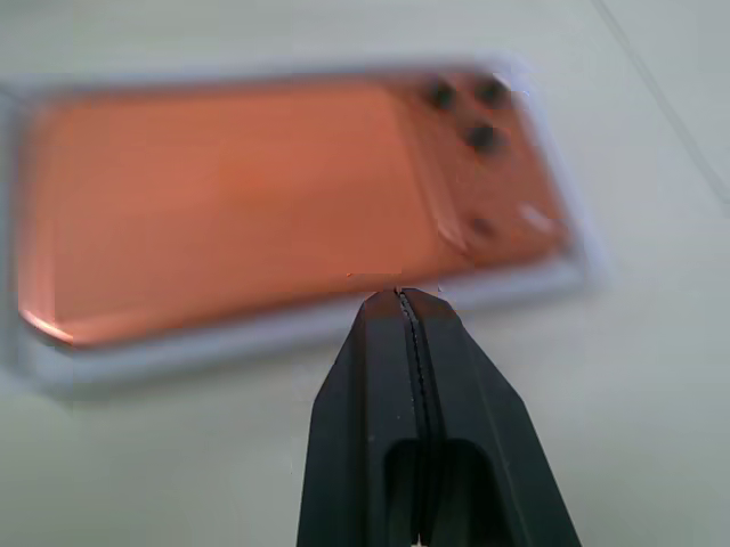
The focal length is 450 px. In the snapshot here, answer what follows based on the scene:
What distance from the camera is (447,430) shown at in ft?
0.192

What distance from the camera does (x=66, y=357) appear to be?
0.129m

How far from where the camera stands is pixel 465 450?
5.8 cm

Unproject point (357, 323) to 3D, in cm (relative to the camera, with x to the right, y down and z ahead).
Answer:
(0.0, 0.9, 7.8)

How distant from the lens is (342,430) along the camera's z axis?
2.39 inches

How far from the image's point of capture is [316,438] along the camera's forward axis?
6.1 cm

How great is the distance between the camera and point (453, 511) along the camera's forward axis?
0.061m

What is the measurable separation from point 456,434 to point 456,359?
0.042 feet

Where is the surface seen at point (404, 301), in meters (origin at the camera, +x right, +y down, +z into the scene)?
(0.008, 0.005, 0.084)

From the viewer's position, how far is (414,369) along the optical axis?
67mm

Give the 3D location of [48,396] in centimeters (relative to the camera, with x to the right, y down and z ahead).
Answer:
(-8.8, 3.5, 12.7)

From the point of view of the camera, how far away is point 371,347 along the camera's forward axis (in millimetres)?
70

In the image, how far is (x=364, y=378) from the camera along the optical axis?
0.213ft
